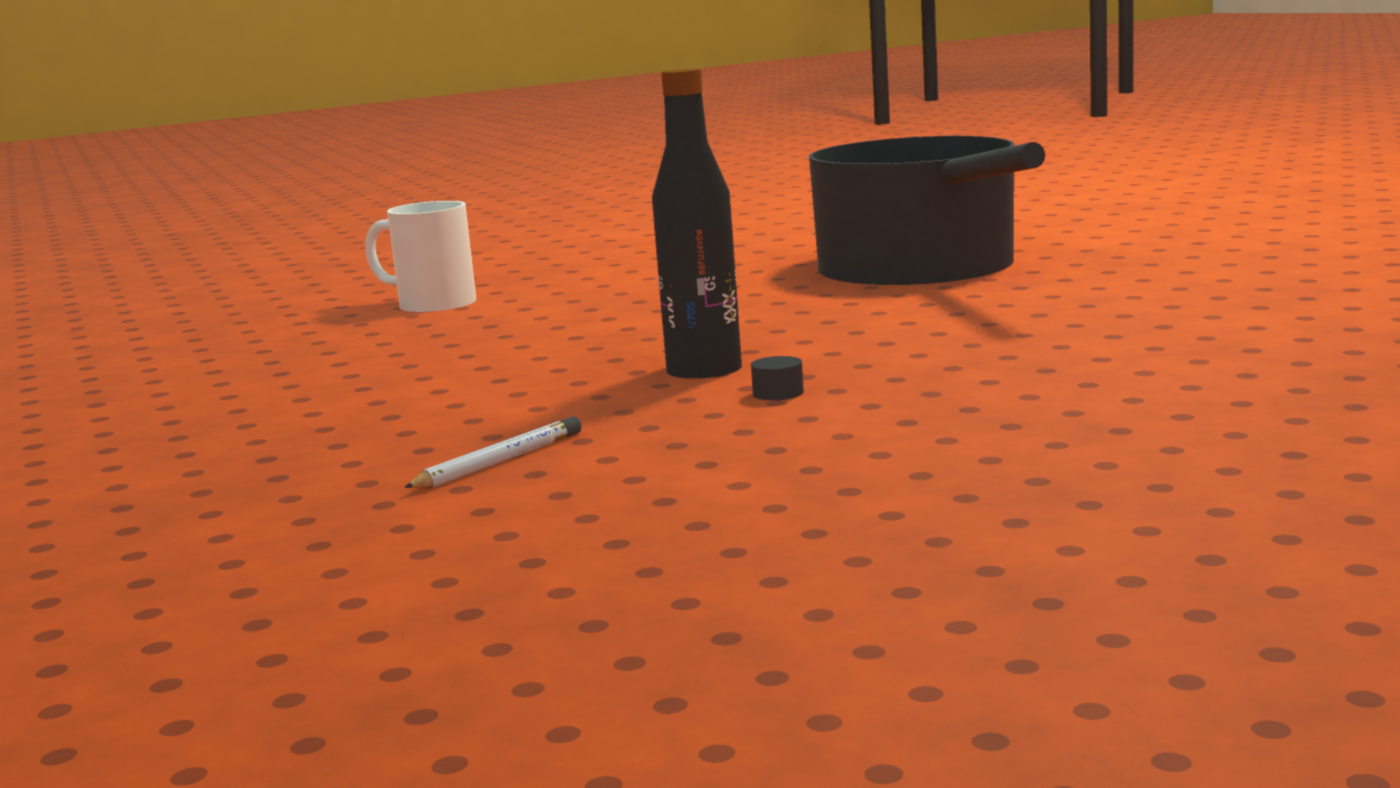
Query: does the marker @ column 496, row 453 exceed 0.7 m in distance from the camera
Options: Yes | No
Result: Yes
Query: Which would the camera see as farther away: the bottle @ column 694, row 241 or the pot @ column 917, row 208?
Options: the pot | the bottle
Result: the pot
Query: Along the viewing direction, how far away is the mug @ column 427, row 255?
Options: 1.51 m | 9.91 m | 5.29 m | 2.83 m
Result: 1.51 m
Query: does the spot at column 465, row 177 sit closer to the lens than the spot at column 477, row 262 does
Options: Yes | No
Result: No
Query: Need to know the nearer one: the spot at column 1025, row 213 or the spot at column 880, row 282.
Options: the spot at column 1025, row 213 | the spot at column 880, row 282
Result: the spot at column 880, row 282
